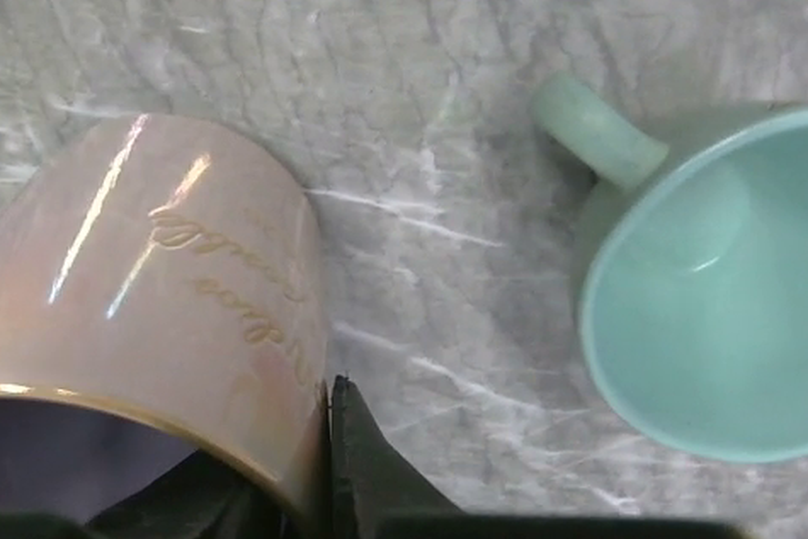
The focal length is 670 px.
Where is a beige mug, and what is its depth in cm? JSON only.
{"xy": [131, 322], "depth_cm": 9.8}
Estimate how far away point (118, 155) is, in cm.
14.4
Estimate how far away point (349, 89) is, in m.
0.177
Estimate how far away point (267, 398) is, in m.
0.104
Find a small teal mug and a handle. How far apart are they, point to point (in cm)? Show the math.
Small teal mug: pixel (720, 230), depth ≈ 19.6 cm
Handle: pixel (569, 111), depth ≈ 13.4 cm
Gap in the image plane ≈ 6.9 cm
Depth gap = 19.6 - 13.4 = 6.2 cm
Total distance = √(gap in the image plane² + depth gap²) = √(6.9² + 6.2²) = 9.3 cm
